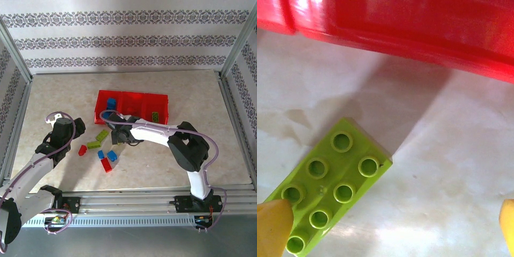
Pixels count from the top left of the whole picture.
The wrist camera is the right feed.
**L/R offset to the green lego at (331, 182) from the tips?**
32 mm left

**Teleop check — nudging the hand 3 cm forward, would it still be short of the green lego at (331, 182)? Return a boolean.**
false

